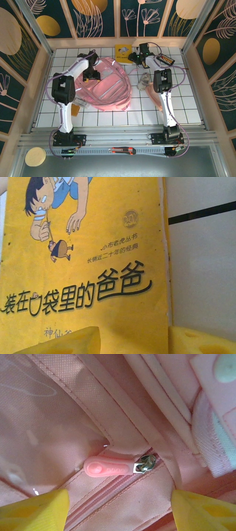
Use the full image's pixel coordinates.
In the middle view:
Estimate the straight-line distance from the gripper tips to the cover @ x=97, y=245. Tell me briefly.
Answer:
About 5.4 centimeters straight-line.
